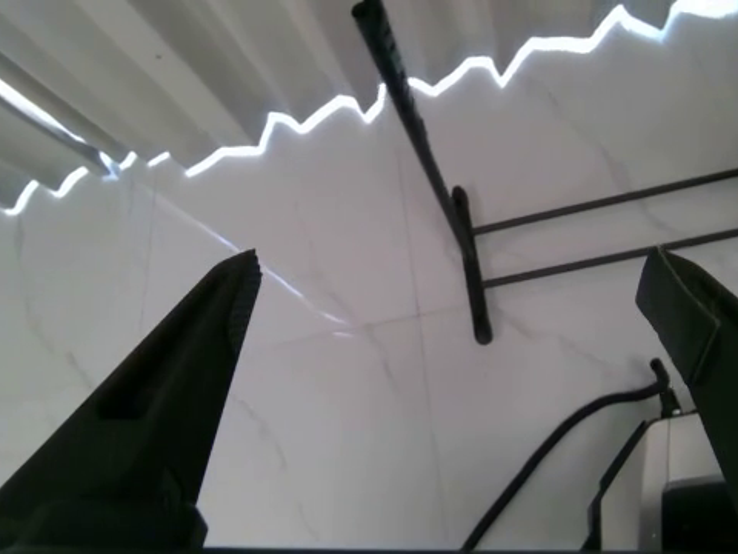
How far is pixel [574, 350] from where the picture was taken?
1.03m, roughly.

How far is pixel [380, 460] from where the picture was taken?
1.08m, roughly.

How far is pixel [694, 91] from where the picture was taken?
1.14m, roughly.

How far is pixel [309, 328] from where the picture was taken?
1.24m, roughly.

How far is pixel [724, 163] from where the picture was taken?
1.06m, roughly.

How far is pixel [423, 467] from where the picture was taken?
1.05m, roughly.

